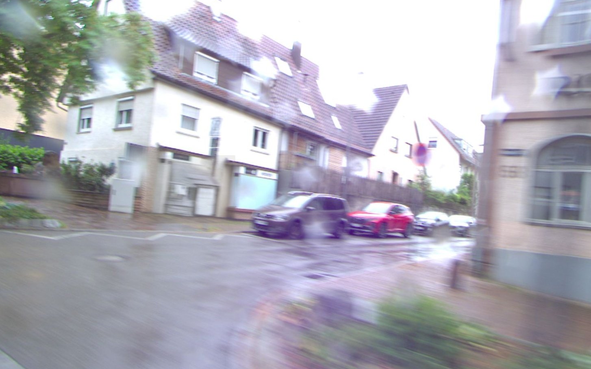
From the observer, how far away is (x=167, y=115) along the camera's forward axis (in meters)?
17.6

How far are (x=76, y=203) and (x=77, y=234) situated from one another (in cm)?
759

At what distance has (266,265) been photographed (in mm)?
8504

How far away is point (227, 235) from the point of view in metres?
13.1

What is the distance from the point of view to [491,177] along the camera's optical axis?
8257 millimetres

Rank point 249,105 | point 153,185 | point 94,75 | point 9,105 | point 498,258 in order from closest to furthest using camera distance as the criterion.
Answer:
point 498,258 < point 94,75 < point 153,185 < point 249,105 < point 9,105

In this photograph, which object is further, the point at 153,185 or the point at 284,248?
the point at 153,185

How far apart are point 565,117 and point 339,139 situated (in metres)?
24.2

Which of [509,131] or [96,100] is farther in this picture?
[96,100]

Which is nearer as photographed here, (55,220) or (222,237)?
(55,220)

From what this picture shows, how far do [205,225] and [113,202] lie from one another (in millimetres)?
3644

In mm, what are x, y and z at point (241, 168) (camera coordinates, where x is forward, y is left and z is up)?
(19999, 2579, 736)

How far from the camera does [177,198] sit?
1752cm

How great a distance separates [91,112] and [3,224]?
12.8 meters

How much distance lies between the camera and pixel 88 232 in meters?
10.6

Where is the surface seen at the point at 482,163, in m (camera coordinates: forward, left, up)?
(8.37, -4.05, 0.45)

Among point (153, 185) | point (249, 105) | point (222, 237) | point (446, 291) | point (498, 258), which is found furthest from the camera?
point (249, 105)

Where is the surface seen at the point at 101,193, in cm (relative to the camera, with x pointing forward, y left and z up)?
(1632, 745, -37)

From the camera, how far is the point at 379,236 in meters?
17.9

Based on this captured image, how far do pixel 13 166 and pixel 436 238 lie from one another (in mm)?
21882

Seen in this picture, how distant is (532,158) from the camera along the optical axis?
7.85 metres

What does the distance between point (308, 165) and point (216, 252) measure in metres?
13.4

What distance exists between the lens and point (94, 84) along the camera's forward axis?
13.0m
